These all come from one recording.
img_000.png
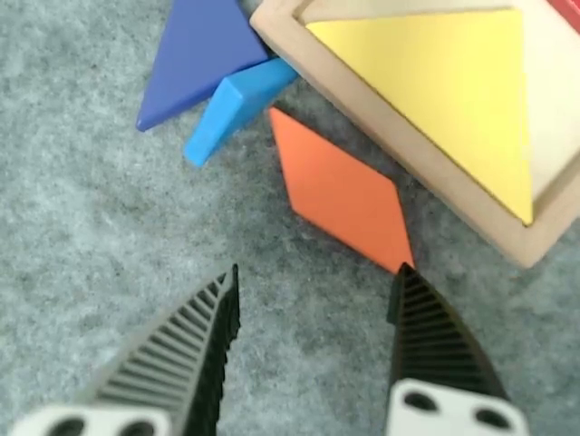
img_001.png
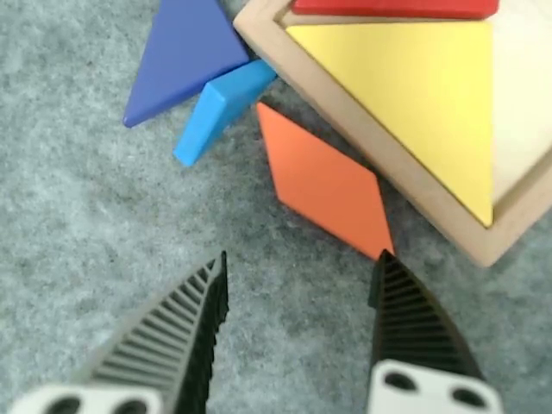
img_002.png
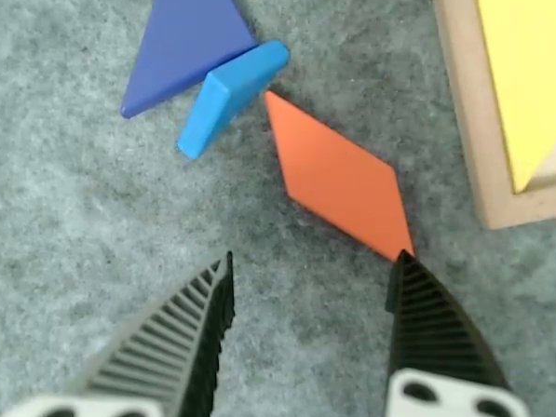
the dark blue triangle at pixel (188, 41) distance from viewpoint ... 13.3cm
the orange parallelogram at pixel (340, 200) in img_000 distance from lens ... 13.5cm
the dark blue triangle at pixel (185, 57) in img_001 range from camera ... 13.4cm
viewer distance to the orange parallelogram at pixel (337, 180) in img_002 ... 13.5cm
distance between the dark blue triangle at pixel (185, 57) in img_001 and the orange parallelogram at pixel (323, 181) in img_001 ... 6.4cm
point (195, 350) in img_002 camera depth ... 8.7cm
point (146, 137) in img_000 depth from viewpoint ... 14.5cm
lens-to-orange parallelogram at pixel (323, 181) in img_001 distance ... 13.5cm
